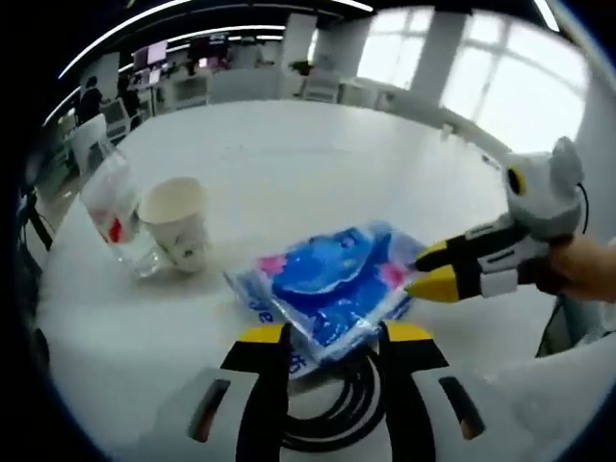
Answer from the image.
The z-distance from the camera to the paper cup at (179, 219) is 12.9 cm.
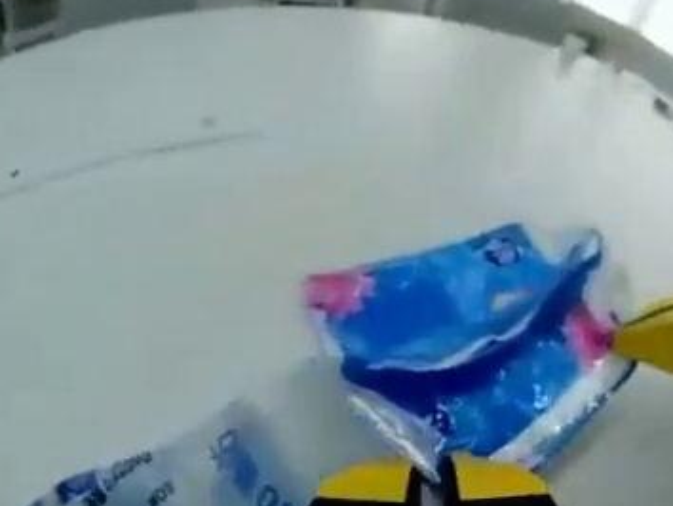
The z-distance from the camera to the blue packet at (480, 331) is 14.2 cm.
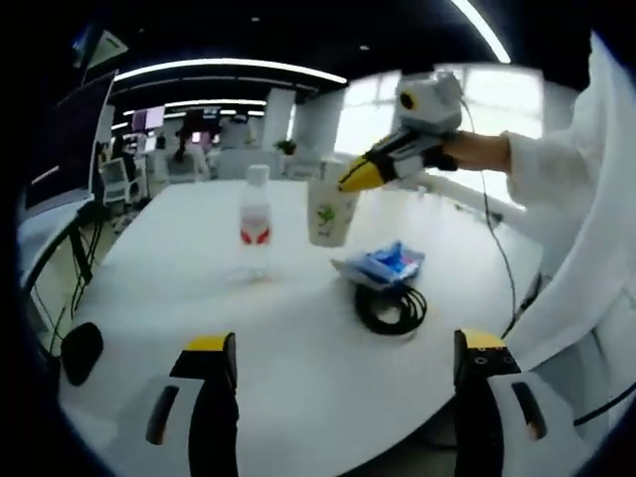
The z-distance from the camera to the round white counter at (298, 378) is 19.1 cm.
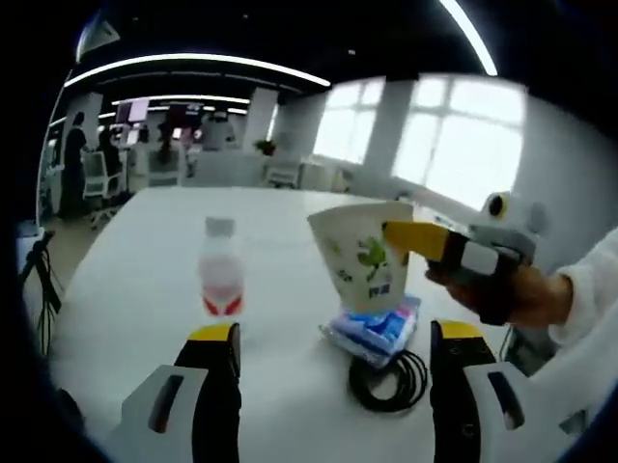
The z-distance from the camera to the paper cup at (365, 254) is 15.0 cm.
